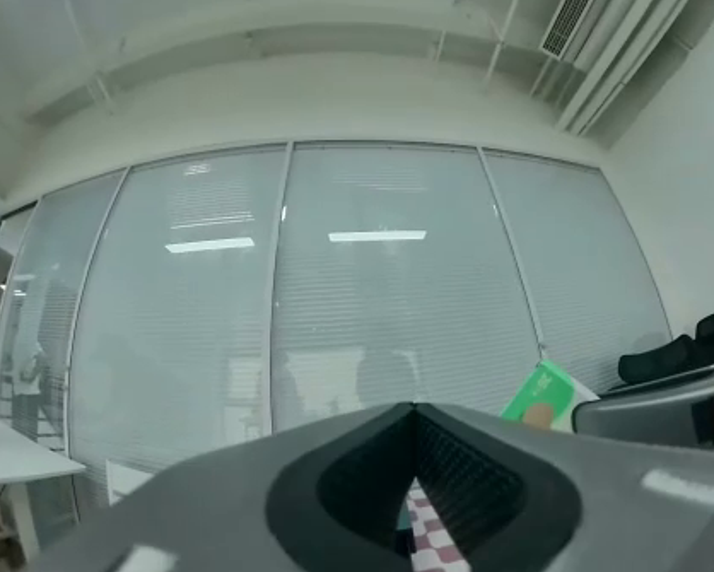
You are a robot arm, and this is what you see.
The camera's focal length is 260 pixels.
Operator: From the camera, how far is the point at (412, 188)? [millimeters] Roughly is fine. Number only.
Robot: 1140
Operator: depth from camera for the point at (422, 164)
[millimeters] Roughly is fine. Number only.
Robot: 1196
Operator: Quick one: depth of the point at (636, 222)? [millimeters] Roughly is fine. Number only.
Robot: 1047
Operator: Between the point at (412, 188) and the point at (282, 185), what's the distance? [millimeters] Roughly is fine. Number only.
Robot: 606
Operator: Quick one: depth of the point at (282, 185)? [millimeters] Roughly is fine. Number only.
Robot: 1154
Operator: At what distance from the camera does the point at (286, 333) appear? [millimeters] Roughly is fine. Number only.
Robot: 933
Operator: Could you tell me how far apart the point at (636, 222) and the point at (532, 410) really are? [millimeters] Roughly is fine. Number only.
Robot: 1981
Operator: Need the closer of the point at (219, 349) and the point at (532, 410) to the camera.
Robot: point at (532, 410)
